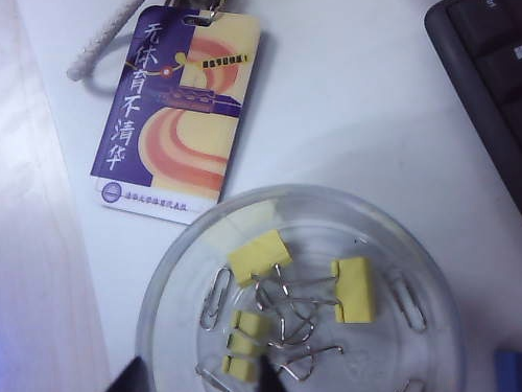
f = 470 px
1. With columns numbered from the left edge, is the column shift that would bring the keyboard at (504,35) to the centre positive or negative?
Negative.
2. From the camera's view, which side of the gripper is the blue clip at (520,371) not on, right or left?
Left.
